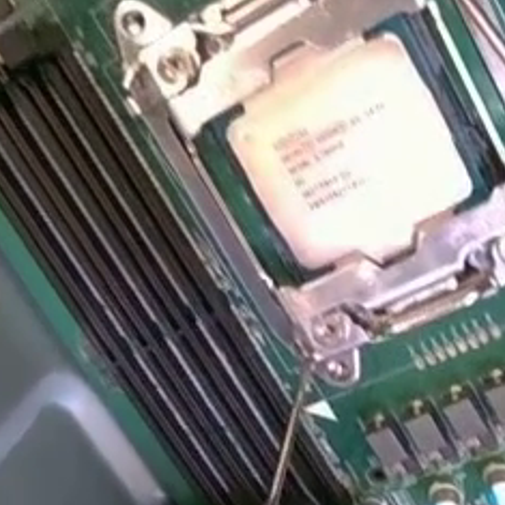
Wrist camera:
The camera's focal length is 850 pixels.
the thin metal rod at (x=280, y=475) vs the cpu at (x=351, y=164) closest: the cpu
